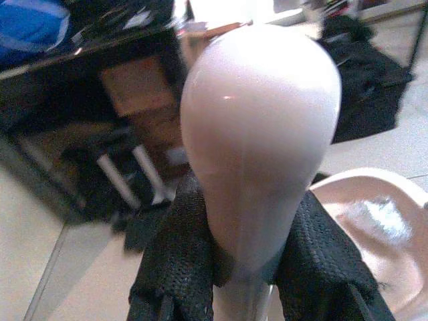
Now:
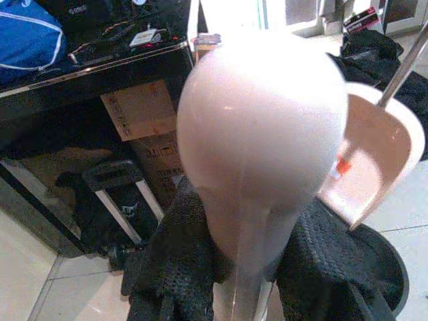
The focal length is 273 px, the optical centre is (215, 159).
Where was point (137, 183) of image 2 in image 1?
[135, 150]
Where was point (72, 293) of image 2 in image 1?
[79, 255]
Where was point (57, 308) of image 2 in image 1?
[66, 267]
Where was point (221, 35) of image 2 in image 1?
[208, 23]
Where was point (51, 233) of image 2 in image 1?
[58, 203]
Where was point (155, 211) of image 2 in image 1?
[152, 178]
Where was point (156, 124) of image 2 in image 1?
[150, 99]
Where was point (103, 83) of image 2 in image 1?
[104, 60]
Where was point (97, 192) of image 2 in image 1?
[98, 161]
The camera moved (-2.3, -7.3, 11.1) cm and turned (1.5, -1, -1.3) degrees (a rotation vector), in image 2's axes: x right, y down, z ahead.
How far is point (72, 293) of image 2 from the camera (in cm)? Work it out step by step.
Same point in image 1: (79, 255)
Lens distortion: small
With the camera's turn undone = (79, 255) rotated by (-1.5, 1, 1.3) degrees = (81, 259)
Shift in y = 259 − 293 = -34 px
Pixels from centre = 259 − 159 = 100 px
Depth = (focal length × move down − pixels from centre × move ahead) ÷ shift = (273 × (-7.3) − 100 × 11.1) ÷ (-34) = (-1992.9 − 1110) ÷ (-34) = -3102.9 ÷ (-34) = 91.3 cm
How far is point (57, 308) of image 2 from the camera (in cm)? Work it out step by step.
Same point in image 1: (66, 267)
Lens distortion: small
With the camera's turn undone = (66, 267) rotated by (-1.5, 1, 1.3) degrees = (68, 271)
Shift in y = 271 − 308 = -37 px
Pixels from centre = 271 − 159 = 112 px
Depth = (focal length × move down − pixels from centre × move ahead) ÷ shift = (273 × (-7.3) − 112 × 11.1) ÷ (-37) = (-1992.9 − 1243.2) ÷ (-37) = -3236.1 ÷ (-37) = 87.5 cm
